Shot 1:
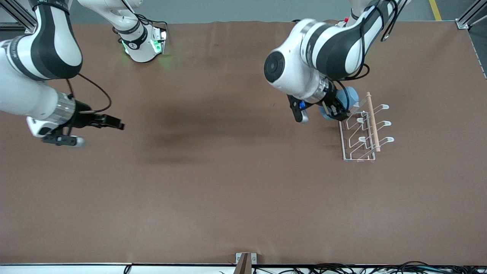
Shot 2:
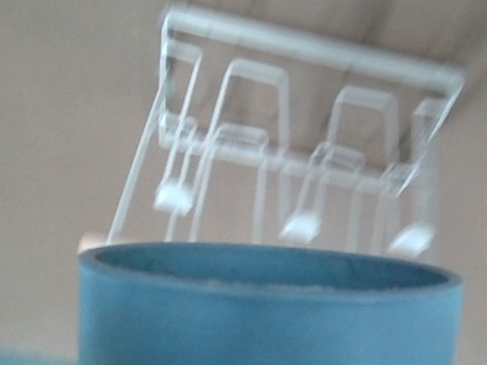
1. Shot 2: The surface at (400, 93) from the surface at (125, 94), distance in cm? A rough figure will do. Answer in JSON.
{"value_cm": 23}
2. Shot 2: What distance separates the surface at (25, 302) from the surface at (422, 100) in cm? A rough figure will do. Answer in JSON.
{"value_cm": 67}
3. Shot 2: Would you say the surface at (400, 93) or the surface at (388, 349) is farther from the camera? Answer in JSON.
{"value": "surface at (400, 93)"}
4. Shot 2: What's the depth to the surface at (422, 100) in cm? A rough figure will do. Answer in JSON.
{"value_cm": 46}
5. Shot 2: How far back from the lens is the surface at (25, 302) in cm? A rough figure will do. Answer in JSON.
{"value_cm": 87}
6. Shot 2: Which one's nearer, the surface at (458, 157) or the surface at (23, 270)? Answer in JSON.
{"value": "surface at (458, 157)"}
